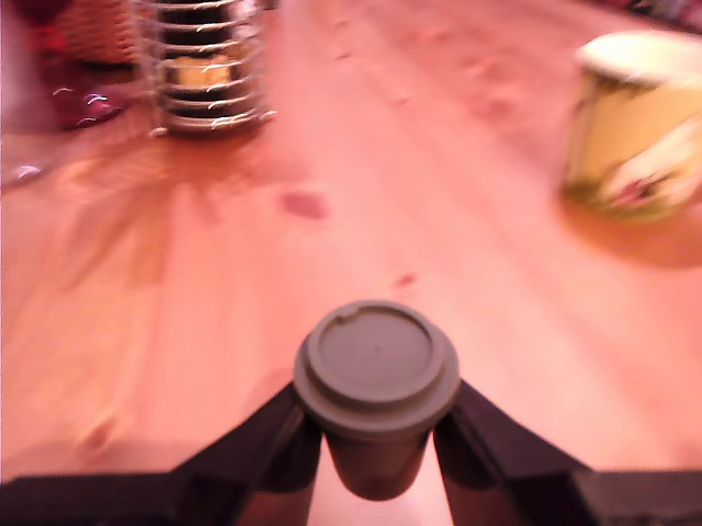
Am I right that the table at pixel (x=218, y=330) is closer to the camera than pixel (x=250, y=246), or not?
yes
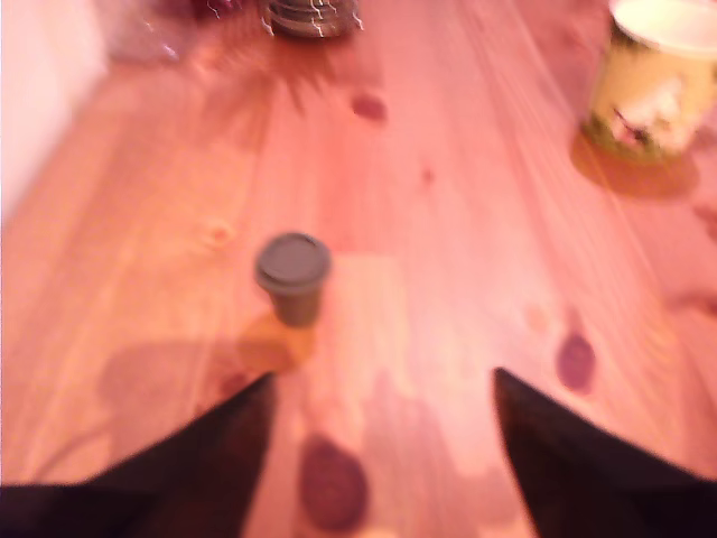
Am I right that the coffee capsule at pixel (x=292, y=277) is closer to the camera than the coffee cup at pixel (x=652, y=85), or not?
yes
